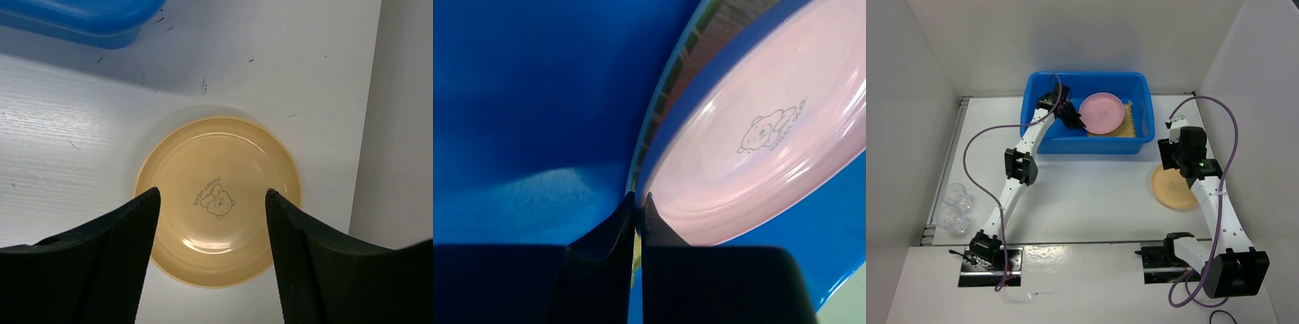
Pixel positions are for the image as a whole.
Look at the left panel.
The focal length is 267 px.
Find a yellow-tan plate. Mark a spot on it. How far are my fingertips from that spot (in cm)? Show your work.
Where the fingertips would meet: at (212, 194), depth ≈ 14.9 cm
Yellow-tan plate: at (216, 249), depth ≈ 32.5 cm
Ahead = object depth − fingertip depth = 32.5 − 14.9 = 17.6 cm
Right of the fingertips ≈ -0.1 cm
Down from the fingertips ≈ 9.1 cm
Straight-line distance = √(ahead² + right² + down²) = √(17.6² + (-0.1)² + 9.1²) = 19.8 cm
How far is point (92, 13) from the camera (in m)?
0.152
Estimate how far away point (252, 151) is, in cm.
32.5
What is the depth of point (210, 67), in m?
0.314
